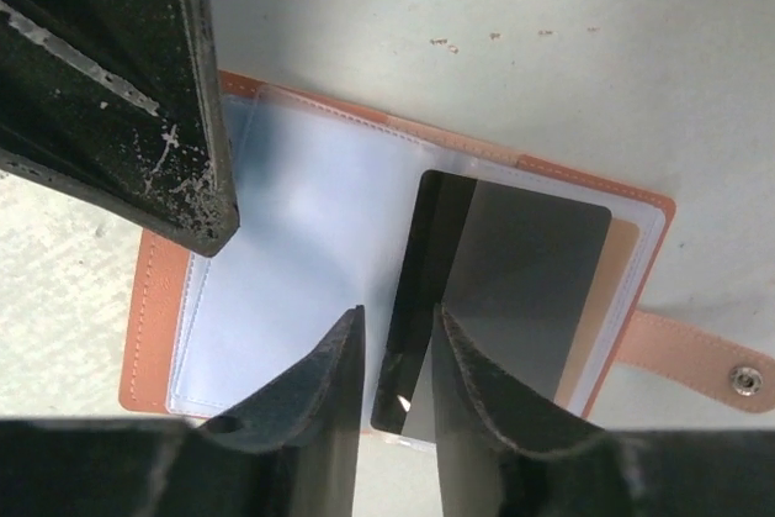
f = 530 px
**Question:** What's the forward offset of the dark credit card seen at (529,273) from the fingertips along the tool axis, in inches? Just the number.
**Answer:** 1.1

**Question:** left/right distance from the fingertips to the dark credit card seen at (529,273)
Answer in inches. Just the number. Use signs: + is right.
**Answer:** 1.7

